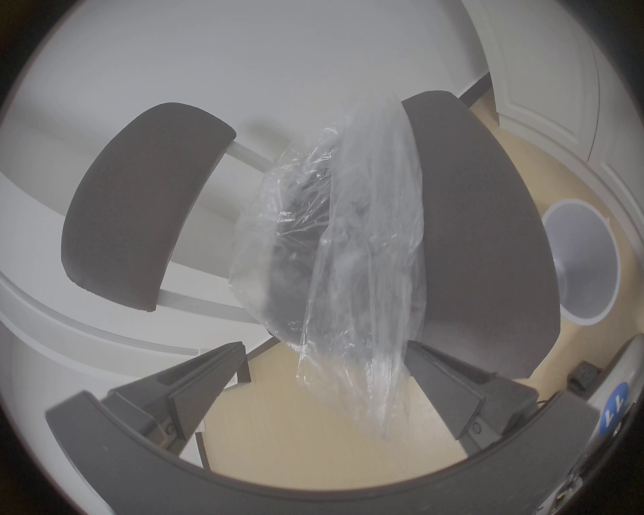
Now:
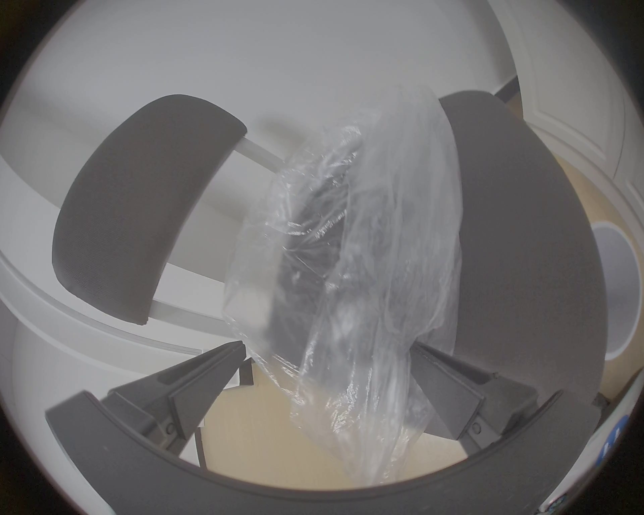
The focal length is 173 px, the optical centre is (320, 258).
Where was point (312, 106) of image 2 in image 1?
[296, 110]
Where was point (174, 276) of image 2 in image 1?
[177, 271]
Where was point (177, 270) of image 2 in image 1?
[176, 267]
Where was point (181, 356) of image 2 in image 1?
[180, 357]
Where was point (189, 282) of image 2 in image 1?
[188, 278]
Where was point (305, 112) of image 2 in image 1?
[290, 116]
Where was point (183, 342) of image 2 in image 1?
[184, 340]
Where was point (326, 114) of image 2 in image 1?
[310, 117]
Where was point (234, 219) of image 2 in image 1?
[226, 219]
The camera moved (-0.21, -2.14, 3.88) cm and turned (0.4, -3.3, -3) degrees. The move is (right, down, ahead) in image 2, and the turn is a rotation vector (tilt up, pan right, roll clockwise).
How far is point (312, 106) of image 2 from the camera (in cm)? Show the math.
In image 1: (296, 110)
Lens distortion: too large to triangulate
Estimated depth ~ 38.1 cm
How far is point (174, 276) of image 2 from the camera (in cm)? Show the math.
In image 1: (177, 271)
Lens distortion: too large to triangulate
Estimated depth ~ 33.7 cm
